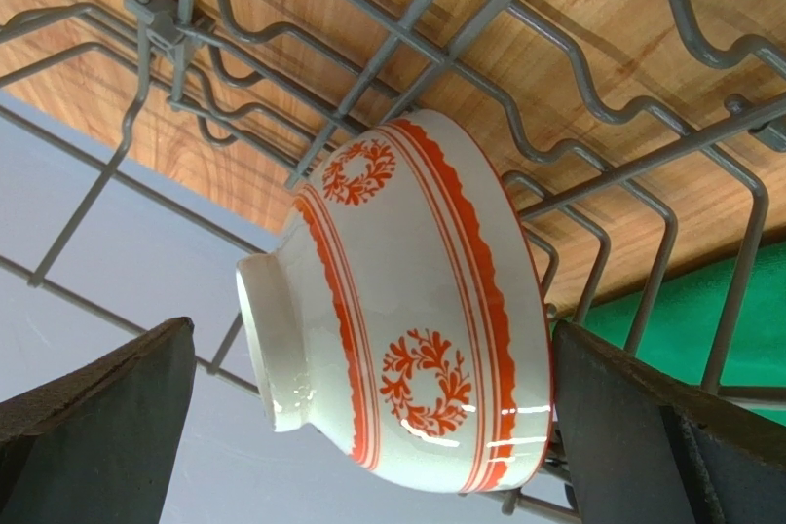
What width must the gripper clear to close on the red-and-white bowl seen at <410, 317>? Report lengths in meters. 0.07
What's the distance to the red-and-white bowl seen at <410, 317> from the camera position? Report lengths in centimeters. 14
